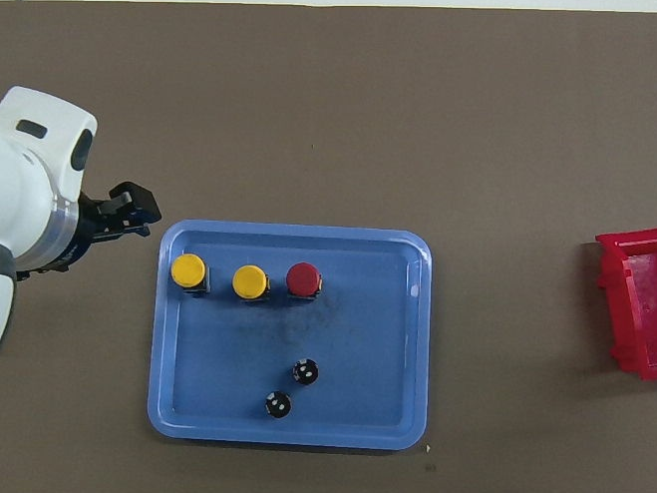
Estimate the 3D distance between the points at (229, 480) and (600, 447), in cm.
45.6
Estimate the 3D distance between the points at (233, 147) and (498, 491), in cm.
54.4
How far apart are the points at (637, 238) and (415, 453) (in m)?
0.376
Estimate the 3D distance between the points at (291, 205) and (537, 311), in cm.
33.7
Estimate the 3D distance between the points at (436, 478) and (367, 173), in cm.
39.2
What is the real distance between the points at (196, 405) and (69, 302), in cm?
20.6
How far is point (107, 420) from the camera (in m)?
0.843
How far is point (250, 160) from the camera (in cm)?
88.1
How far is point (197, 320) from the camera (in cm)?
85.2
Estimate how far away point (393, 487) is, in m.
0.833
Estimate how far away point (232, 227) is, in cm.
84.5
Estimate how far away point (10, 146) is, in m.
0.397
